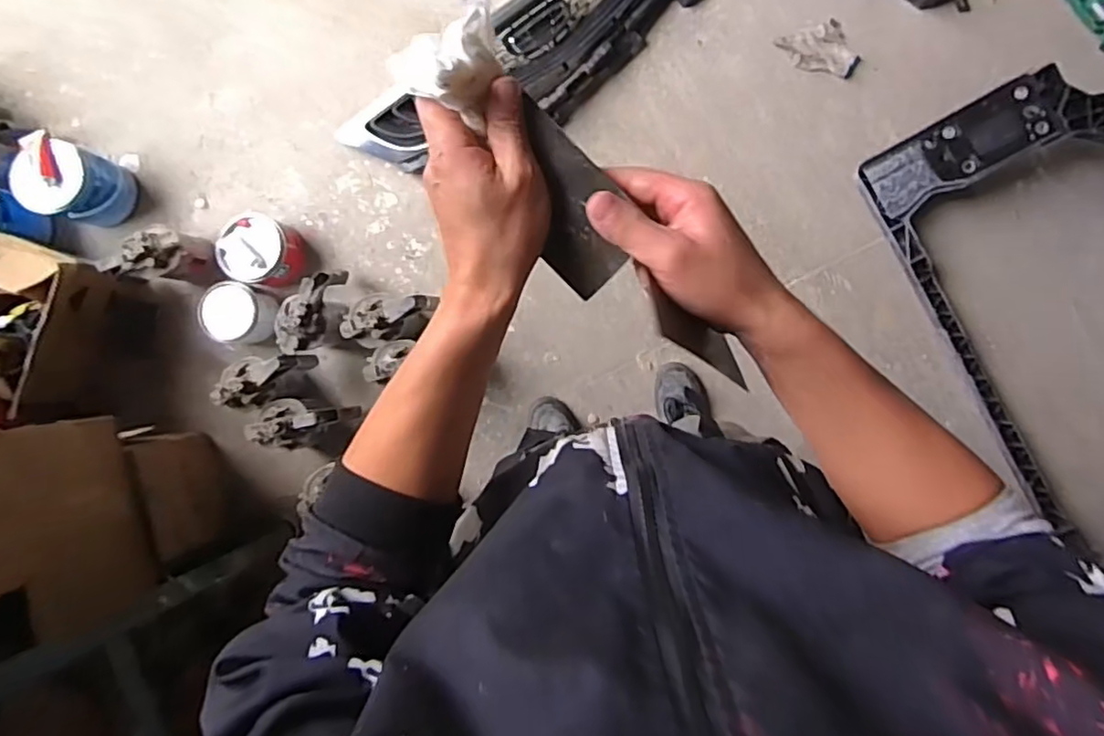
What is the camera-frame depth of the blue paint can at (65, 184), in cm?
142.5
